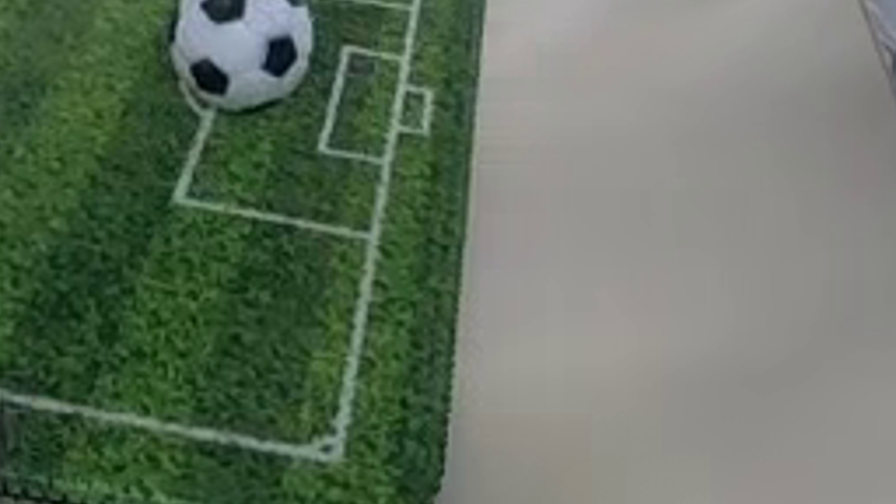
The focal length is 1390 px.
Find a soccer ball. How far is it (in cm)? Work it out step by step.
Location: (239, 22)
Edge pixels: (173, 38), (309, 38)
Apparent size = 309 - 173 = 136 px
Physical size ≈ 2.1 cm
Depth = focal length * physical size / apparent size = 1390 * 2.1 / 136 = 21.5 cm
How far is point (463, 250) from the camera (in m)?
0.203
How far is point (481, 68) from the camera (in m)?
0.250
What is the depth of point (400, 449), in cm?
16.5
